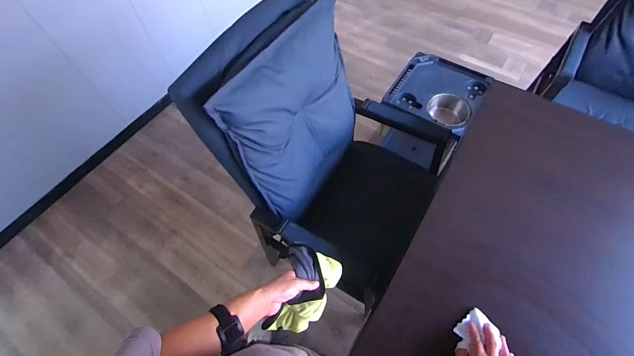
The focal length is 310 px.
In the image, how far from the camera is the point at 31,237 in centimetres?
163.9

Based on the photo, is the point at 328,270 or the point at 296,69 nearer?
the point at 328,270

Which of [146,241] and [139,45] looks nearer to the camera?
[146,241]

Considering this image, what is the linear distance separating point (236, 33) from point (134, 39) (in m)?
1.45

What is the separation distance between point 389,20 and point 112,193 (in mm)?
2153

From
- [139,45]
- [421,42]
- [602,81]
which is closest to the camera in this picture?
[602,81]

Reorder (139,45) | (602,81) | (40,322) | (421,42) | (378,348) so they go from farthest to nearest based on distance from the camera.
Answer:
(421,42), (139,45), (40,322), (602,81), (378,348)

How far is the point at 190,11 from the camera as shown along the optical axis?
185.8 cm

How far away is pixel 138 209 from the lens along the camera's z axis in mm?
1648

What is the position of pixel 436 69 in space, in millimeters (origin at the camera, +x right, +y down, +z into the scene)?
(538, -488, 1373)

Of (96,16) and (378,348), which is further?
(96,16)

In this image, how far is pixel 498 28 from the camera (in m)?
2.14

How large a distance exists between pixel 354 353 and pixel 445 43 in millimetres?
2151

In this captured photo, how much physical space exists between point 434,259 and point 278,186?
0.43 metres

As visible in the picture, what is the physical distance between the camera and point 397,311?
0.66m

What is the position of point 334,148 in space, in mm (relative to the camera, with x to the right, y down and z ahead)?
(60, -99, 1035)

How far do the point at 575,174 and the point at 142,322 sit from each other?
1.86 metres

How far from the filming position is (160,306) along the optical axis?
1.49 meters

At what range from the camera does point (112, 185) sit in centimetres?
172.2

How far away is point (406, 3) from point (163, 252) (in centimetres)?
245.3

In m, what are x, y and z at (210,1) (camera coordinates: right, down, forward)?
(-0.659, -1.095, 1.891)

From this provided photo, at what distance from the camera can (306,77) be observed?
0.79m

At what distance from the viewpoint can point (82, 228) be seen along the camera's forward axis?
5.833 ft
